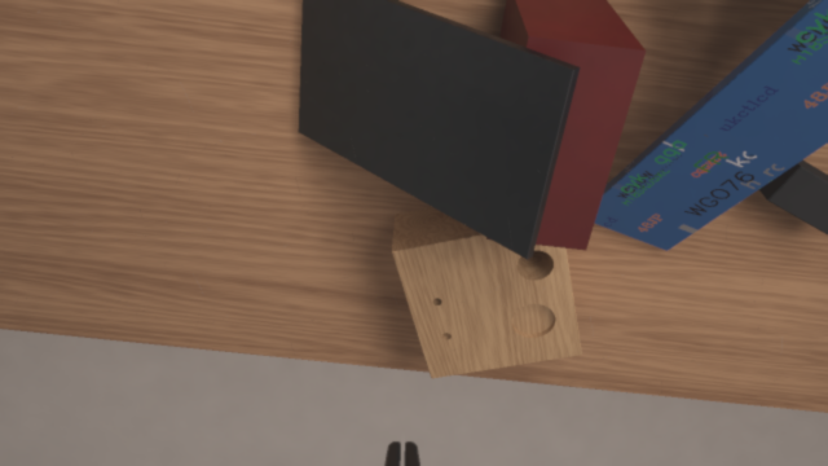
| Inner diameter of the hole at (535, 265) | 1 inch |
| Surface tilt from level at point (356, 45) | 41 deg |
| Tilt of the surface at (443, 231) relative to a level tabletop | 90 deg |
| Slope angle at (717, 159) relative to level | 27 deg |
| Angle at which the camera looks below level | 57 deg |
